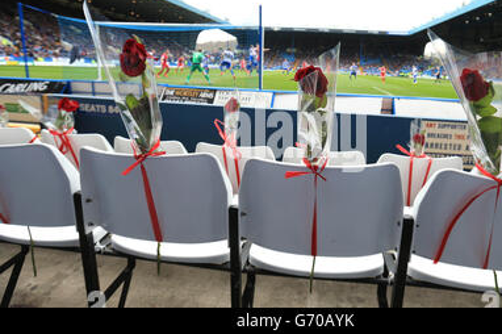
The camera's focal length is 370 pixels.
lens-to-red ribbon bow at (469, 203) distance (inches): 35.7
lens-to-seat back at (338, 208) distance (inches): 37.0
lens-to-rose bouquet at (132, 99) distance (inches): 43.1
lens-to-pixel (108, 45) distance (inches): 42.7
